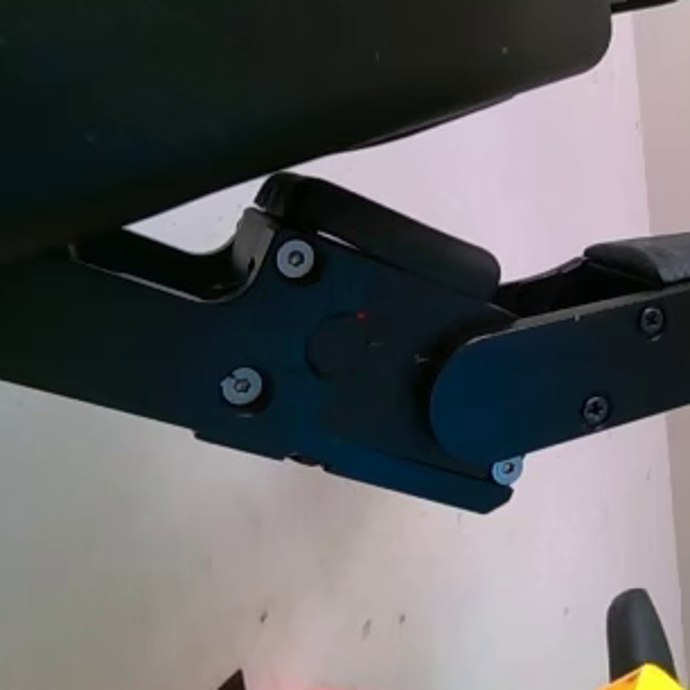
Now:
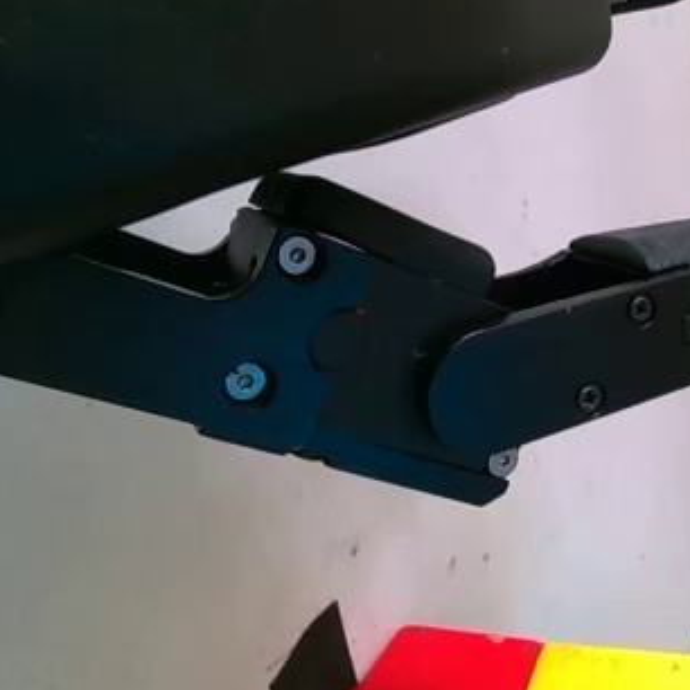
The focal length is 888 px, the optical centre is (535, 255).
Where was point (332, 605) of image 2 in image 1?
[236, 674]
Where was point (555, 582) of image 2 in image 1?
[474, 642]
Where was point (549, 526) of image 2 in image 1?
[469, 584]
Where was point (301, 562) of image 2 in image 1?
[205, 630]
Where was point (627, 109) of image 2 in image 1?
[565, 163]
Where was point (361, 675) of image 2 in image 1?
out of view
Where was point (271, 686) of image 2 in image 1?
out of view
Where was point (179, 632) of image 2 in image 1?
out of view
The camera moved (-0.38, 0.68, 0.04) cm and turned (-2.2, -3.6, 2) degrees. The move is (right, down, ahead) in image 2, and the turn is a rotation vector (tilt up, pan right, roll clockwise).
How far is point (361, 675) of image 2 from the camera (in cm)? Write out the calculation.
Match in image 1: out of view, so can't triangulate
Depth by eye ≈ 19.3 cm
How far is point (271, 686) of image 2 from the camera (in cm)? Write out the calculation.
Match in image 1: out of view, so can't triangulate
Depth by eye ≈ 16.8 cm
